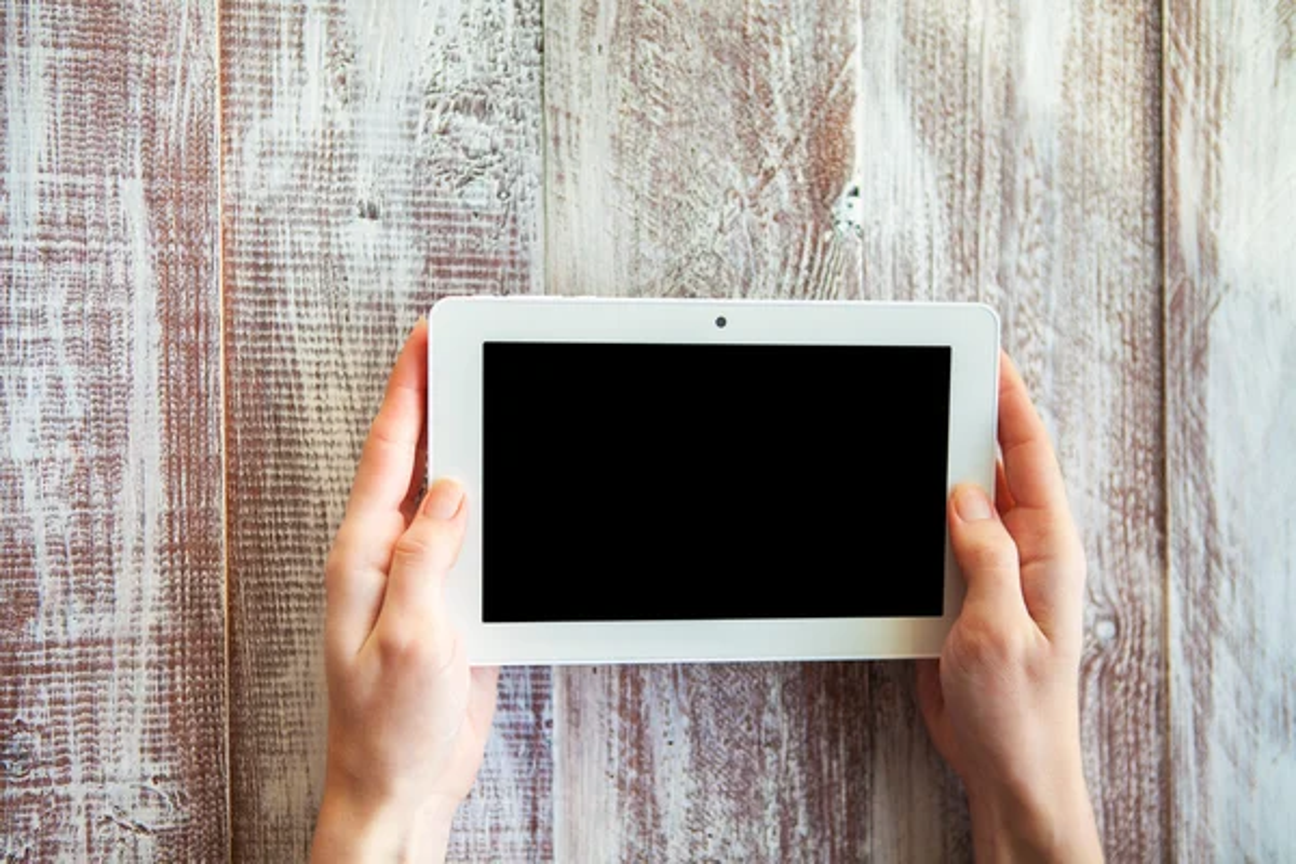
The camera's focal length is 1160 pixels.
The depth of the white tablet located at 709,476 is 39.3 cm.
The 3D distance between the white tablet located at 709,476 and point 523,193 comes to 12.4 cm.
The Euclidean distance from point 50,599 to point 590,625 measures 19.4 cm.
